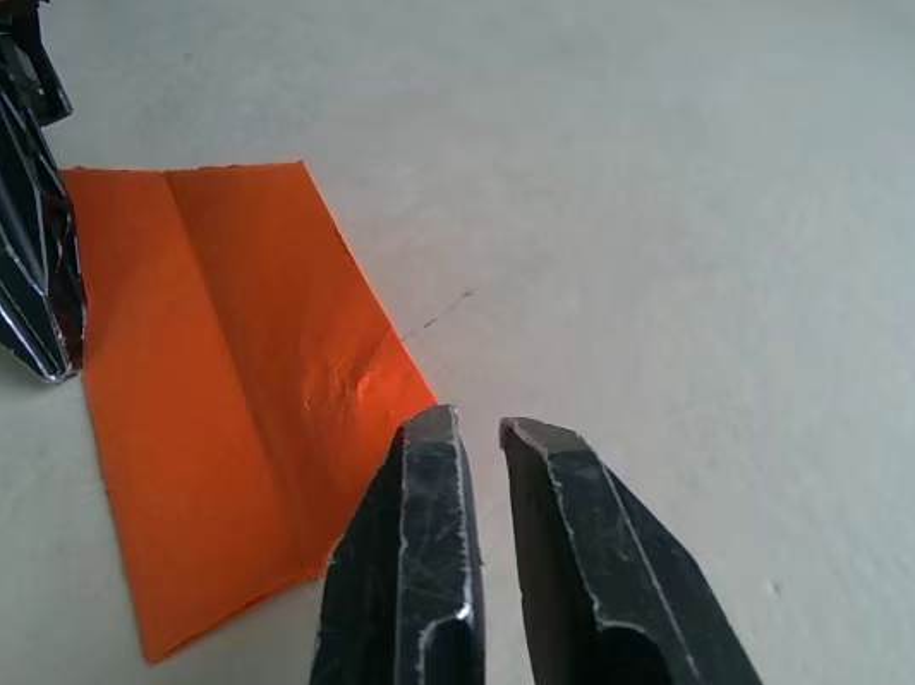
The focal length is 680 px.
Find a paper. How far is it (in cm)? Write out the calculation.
Position in the image: (253, 380)
Edge pixels: (93, 420), (404, 349)
Apparent size = √((404 − 93)² + (420 − 349)²) = 319 px
True size ≈ 7.2 cm
Depth = focal length × true size ÷ apparent size = 680 × 7.2 ÷ 319 = 15.3 cm
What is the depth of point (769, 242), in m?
0.14
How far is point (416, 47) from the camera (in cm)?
19.2
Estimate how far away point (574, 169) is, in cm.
16.1
